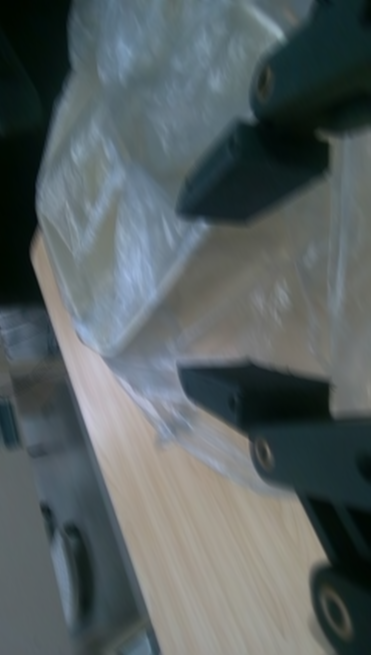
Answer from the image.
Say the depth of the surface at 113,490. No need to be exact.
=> 17in
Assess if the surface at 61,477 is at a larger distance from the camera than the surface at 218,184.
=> Yes
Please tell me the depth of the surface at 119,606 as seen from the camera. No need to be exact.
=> 56in
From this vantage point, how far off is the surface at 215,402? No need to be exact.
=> 3in
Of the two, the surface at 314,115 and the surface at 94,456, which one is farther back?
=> The surface at 94,456
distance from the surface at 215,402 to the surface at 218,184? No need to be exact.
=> 2in
